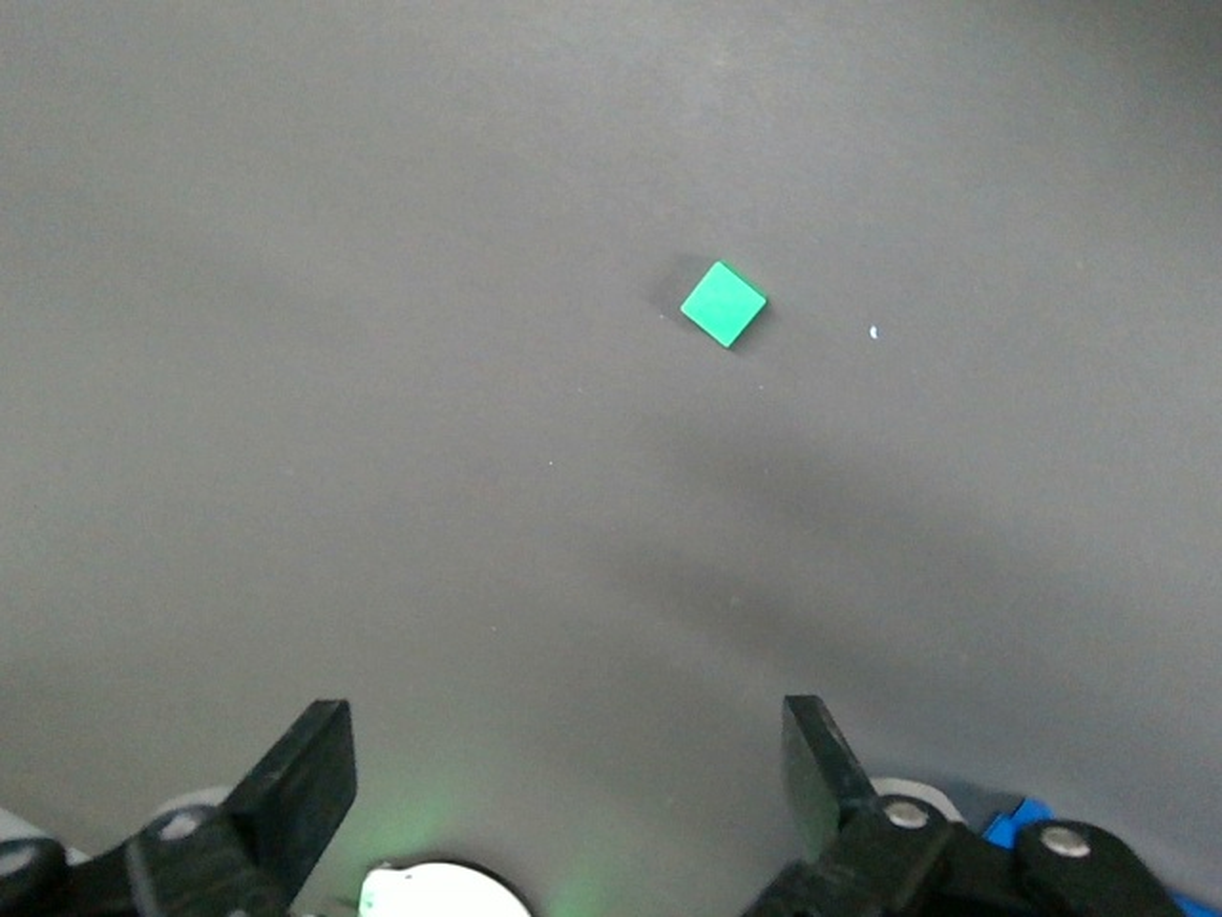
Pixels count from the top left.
Query: Width across the green cube, please. Round it.
Result: About 4 centimeters
Query: Find the distance between the green cube and the camera. Round it.
Result: About 45 centimeters
